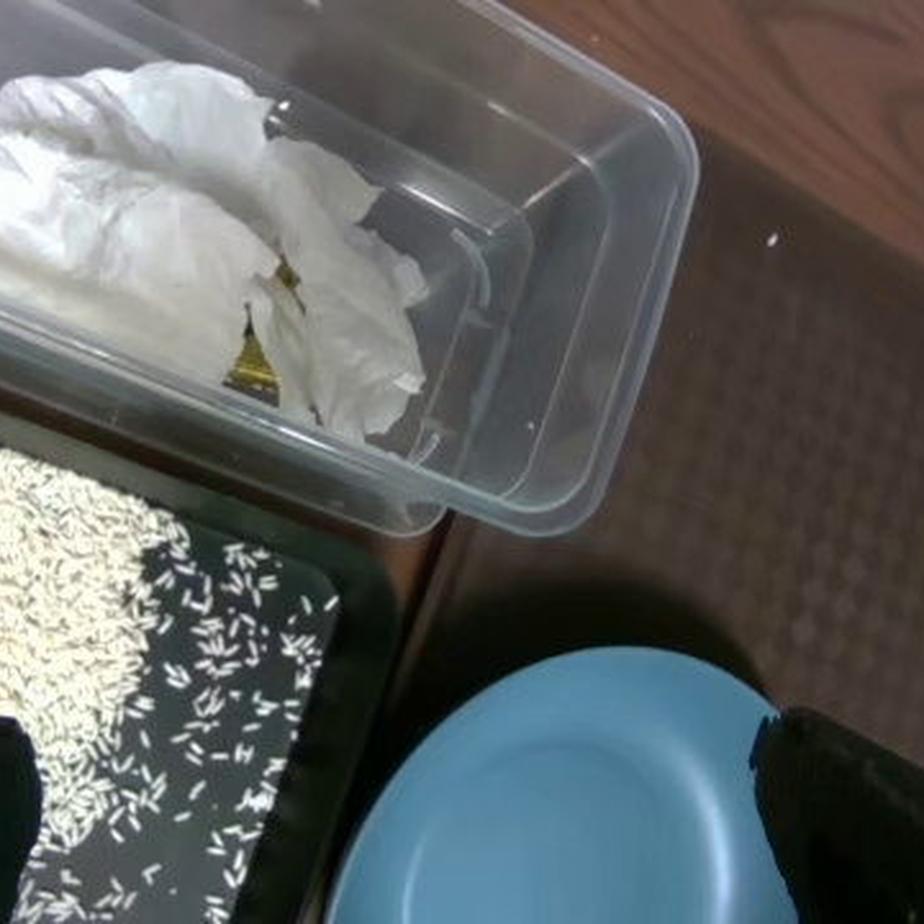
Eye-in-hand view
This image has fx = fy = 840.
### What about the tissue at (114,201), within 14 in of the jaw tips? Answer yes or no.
yes

